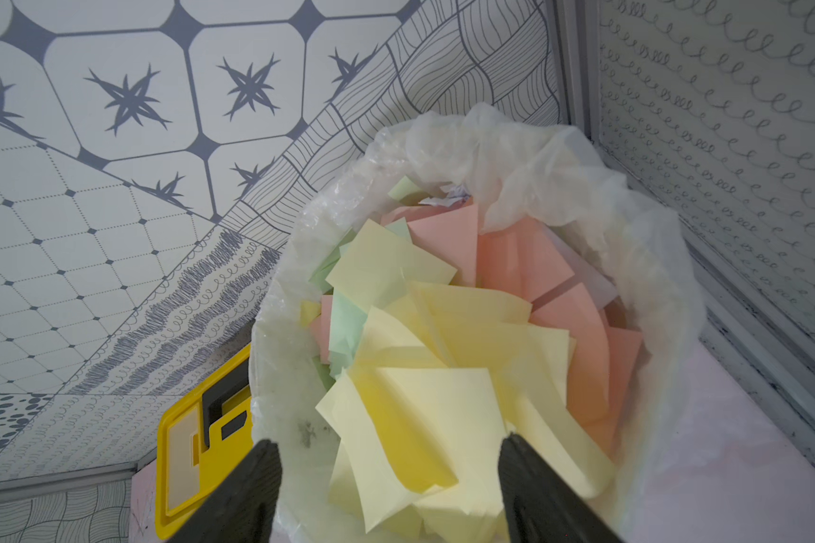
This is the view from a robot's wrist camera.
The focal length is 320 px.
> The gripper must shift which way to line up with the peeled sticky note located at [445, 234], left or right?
The peeled sticky note located at [445, 234]? right.
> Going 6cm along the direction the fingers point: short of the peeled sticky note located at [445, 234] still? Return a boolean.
True
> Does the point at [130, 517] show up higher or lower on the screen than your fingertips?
The point at [130, 517] is lower in the image.
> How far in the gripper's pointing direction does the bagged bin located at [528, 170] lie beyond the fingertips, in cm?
The bagged bin located at [528, 170]: 8.1cm.
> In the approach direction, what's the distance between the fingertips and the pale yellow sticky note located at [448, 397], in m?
0.031m.
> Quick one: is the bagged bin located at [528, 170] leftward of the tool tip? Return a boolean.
False
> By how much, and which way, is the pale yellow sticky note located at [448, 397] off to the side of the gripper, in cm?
I'd say 2.4cm to the right.
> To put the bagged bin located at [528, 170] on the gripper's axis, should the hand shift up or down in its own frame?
Move up.
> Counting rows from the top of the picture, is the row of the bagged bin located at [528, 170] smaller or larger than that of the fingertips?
The row number is smaller for the bagged bin located at [528, 170].
